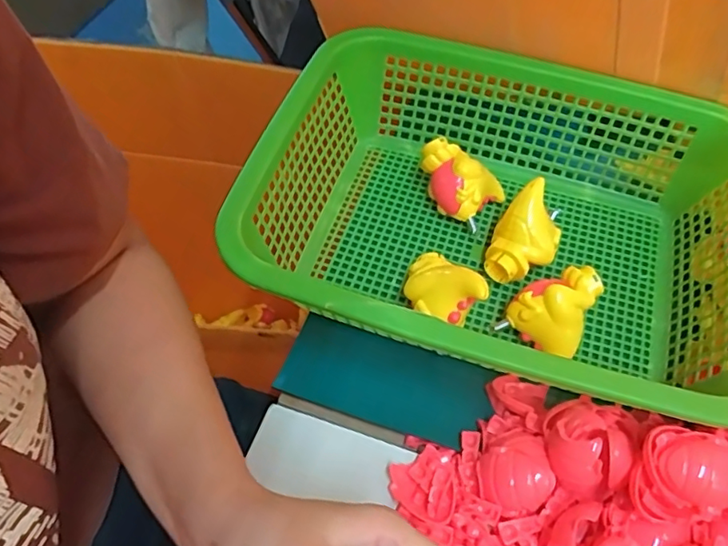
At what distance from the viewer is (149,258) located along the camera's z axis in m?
0.357

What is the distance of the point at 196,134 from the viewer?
76.3cm

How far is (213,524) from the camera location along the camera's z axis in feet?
0.788

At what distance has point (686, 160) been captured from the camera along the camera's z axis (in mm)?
455

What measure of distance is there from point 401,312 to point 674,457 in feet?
0.558

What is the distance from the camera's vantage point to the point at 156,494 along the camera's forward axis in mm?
274

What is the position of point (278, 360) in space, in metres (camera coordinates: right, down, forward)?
(-0.075, 0.077, 0.497)

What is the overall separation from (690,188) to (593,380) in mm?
240

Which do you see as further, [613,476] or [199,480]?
[613,476]

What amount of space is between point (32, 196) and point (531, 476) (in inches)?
11.62

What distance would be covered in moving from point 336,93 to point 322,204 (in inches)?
3.50

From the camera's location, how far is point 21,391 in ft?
0.850

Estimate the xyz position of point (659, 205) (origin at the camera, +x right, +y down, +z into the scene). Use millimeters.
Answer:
(253, -57, 480)

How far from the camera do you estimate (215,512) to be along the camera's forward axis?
24.4cm

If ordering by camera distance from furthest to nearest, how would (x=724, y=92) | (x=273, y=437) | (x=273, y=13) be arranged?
1. (x=273, y=13)
2. (x=724, y=92)
3. (x=273, y=437)

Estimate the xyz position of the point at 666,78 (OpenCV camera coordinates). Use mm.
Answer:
(236, -151, 441)

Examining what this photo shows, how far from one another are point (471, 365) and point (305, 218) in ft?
0.562

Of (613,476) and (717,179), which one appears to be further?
(717,179)

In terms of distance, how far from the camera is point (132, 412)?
11.66 inches

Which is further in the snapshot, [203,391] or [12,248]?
[203,391]

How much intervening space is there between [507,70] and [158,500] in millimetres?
391

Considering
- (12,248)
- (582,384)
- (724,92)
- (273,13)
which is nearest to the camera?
(12,248)

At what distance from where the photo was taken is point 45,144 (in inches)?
9.74
